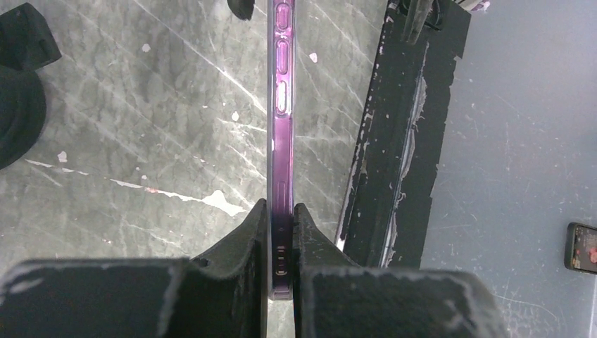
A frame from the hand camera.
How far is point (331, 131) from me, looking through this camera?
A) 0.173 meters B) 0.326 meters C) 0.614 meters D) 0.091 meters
B) 0.326 meters
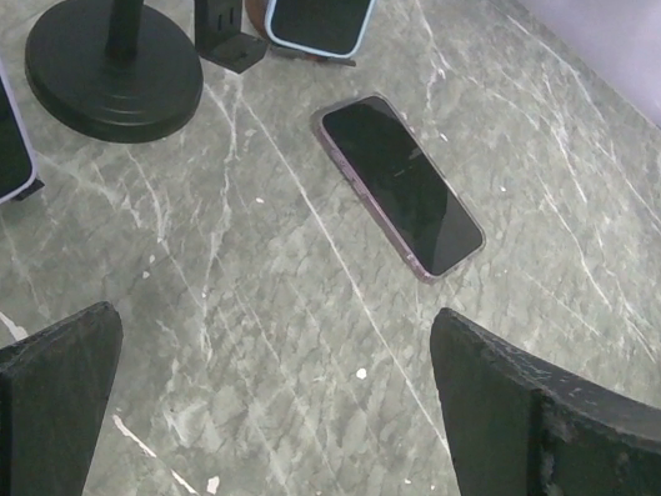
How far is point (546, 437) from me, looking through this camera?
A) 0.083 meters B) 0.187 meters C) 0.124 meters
A) 0.083 meters
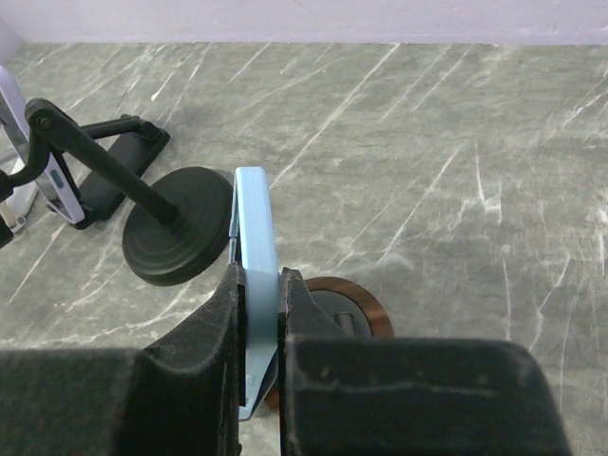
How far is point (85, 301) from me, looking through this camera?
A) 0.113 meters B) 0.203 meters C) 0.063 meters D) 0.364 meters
D) 0.364 meters
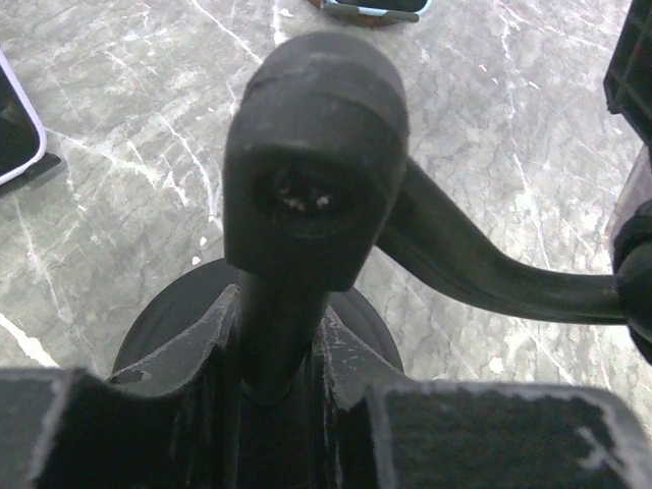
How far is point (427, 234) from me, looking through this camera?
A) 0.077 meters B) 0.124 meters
A) 0.077 meters
